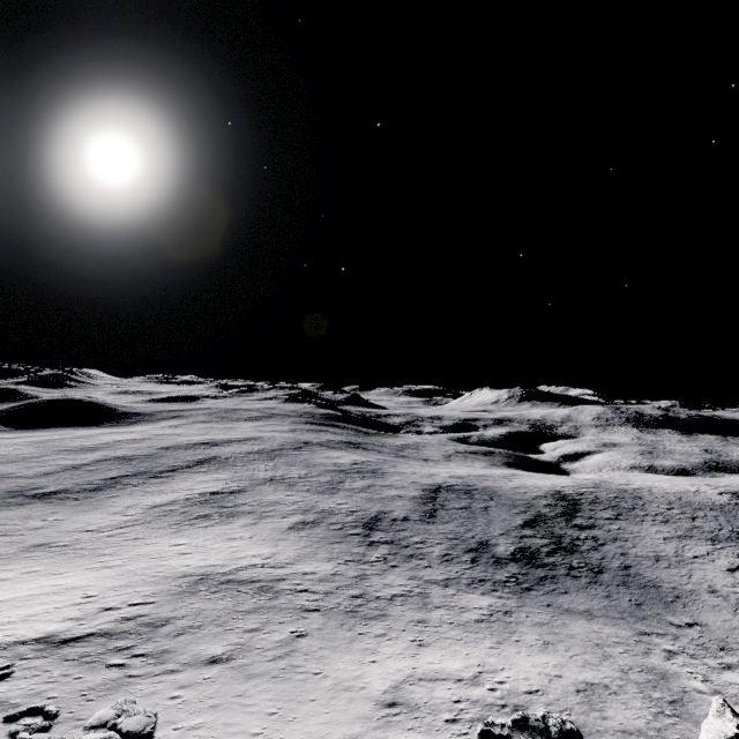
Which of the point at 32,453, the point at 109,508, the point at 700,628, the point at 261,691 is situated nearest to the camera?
the point at 261,691

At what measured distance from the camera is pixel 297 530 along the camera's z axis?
37.8 metres

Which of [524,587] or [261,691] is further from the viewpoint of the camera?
[524,587]

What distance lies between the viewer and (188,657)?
16875 millimetres

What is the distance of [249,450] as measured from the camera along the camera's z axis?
7844 centimetres

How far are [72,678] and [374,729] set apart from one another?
12167mm

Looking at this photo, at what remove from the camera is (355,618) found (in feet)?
72.5

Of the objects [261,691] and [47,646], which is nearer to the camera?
[261,691]

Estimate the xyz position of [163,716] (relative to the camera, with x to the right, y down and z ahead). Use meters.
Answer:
(-7.28, 12.25, 13.05)

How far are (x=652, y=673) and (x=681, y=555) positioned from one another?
23868mm

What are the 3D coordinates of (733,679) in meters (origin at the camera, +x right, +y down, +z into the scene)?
(21.06, 17.92, 21.36)

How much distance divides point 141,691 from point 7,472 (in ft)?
224

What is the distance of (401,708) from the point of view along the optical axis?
14828mm

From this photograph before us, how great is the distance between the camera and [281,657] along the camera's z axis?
685 inches

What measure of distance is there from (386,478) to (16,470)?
61921mm

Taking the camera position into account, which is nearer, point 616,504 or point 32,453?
point 616,504

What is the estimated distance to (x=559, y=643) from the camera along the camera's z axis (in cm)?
2295

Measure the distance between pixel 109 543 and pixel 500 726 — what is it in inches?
1428

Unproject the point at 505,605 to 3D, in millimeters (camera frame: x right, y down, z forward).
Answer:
(10035, 17464, 27328)

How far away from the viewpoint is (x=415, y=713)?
14.6m

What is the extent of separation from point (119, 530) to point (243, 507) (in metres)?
12.5

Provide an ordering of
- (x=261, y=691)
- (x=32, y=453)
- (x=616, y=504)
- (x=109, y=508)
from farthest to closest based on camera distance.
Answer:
(x=32, y=453) > (x=616, y=504) > (x=109, y=508) > (x=261, y=691)

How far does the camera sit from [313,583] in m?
26.2
